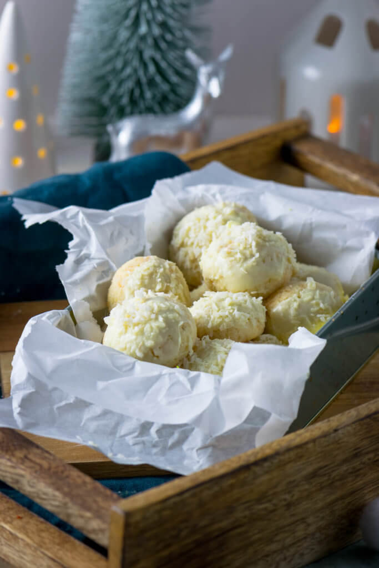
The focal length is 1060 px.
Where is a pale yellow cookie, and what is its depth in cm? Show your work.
Location: (151, 329)
Edges: (104, 320), (195, 335)
Apparent span = √((195 − 104)² + (335 − 320)²) = 92 px
Real span ≈ 4.1 cm
Depth = focal length × real span / apparent span = 1060 × 4.1 / 92 = 47.2 cm
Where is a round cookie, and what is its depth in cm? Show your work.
Location: (247, 260)
Edges: (200, 261), (295, 259)
Apparent span = √((295 − 200)² + (261 − 259)²) = 95 px
Real span ≈ 4.6 cm
Depth = focal length × real span / apparent span = 1060 × 4.6 / 95 = 51.3 cm
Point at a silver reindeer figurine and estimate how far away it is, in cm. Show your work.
Location: (173, 122)
Edges: (111, 161), (232, 52)
Apparent span = √((232 − 111)² + (161 − 52)²) = 163 px
Real span ≈ 12.7 cm
Depth = focal length × real span / apparent span = 1060 × 12.7 / 163 = 82.6 cm
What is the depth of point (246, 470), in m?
0.424
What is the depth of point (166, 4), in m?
0.859
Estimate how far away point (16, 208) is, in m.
0.588
